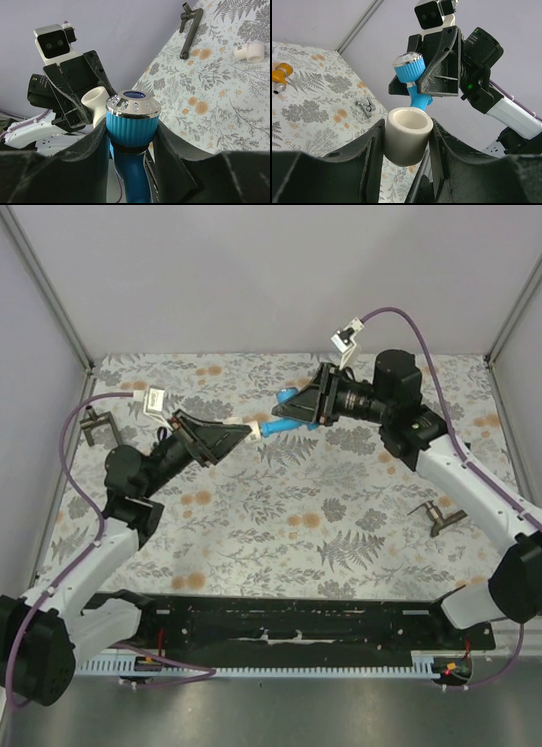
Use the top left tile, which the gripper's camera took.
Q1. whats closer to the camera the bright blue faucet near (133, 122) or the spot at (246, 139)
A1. The bright blue faucet near (133, 122).

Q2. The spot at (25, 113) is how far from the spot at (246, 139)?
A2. 85.6 centimeters.

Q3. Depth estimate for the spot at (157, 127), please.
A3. 11.8 centimeters.

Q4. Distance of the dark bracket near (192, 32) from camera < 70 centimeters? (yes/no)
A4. Yes.

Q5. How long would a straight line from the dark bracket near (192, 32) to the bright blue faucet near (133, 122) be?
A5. 58.3 centimeters.

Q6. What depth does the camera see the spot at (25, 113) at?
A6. 76.3 centimeters.

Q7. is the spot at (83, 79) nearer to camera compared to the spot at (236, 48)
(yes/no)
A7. Yes.

